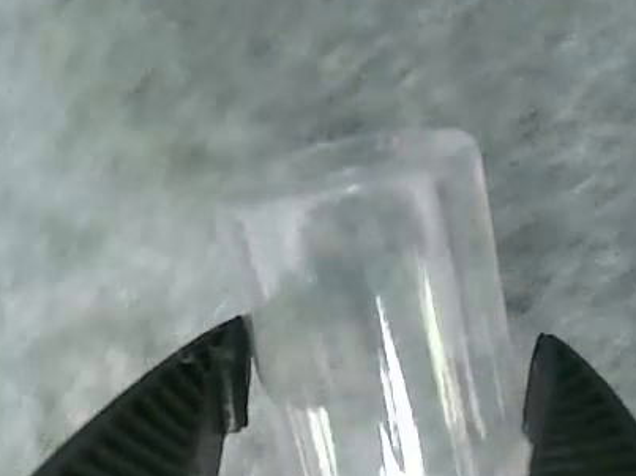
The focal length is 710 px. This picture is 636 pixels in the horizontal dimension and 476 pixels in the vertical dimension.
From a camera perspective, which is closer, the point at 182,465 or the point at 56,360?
the point at 182,465

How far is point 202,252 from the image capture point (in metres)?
0.15

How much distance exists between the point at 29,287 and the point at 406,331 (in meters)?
0.09

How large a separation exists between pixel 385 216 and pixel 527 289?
31mm

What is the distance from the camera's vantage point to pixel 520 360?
130 mm

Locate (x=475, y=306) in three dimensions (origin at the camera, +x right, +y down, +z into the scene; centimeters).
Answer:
(2.8, 1.2, 12.7)

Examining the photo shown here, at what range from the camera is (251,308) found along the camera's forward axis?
134mm

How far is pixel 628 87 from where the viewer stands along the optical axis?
0.12 metres

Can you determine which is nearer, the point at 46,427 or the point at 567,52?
the point at 567,52

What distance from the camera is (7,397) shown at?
176mm

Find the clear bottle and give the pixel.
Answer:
(357,234)

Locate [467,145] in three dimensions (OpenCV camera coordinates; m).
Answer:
(0.026, -0.016, 0.125)

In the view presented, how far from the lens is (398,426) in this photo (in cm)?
13.1

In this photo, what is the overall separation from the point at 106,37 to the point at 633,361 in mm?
115

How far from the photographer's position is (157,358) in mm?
160

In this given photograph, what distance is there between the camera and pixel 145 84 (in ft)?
0.44

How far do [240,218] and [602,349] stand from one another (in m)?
0.07
